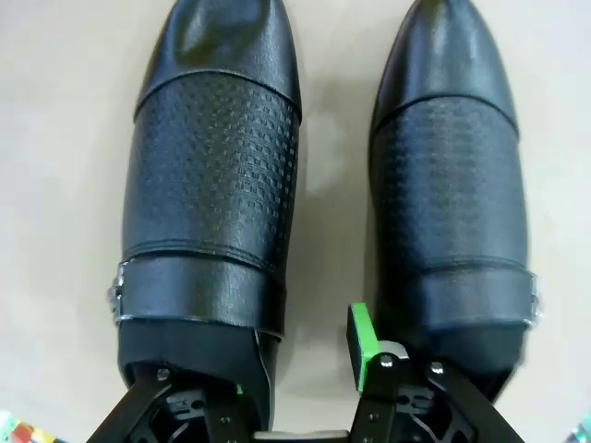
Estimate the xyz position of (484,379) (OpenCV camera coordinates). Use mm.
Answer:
(77, 62, 112)

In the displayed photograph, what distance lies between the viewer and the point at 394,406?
0.083 m

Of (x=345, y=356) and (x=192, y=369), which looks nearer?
(x=192, y=369)

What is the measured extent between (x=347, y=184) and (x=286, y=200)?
0.056 metres

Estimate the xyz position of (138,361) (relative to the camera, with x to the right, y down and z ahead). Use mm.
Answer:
(-55, 46, 102)

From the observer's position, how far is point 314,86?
0.548ft

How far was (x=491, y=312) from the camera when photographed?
110 millimetres

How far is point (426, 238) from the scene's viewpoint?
0.130 meters

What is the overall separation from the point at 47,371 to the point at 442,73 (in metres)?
0.370

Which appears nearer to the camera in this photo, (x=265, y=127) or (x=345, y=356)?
(x=265, y=127)

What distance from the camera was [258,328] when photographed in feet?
0.359

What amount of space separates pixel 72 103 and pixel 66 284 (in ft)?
0.415

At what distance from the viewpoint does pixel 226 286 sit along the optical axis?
0.110 metres

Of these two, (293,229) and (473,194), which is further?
(293,229)

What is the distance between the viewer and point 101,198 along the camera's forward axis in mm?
184

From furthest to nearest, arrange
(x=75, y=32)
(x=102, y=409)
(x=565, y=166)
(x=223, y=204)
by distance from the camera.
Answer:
(x=102, y=409), (x=565, y=166), (x=75, y=32), (x=223, y=204)

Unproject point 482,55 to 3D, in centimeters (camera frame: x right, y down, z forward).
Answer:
(8.5, -7.8, 12.2)

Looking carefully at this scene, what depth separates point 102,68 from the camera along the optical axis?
161mm

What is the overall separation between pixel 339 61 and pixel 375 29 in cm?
2.9

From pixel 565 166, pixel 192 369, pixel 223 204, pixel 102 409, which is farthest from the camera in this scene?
pixel 102 409

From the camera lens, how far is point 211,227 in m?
0.114

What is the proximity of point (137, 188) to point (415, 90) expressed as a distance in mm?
125

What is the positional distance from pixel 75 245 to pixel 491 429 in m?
0.241
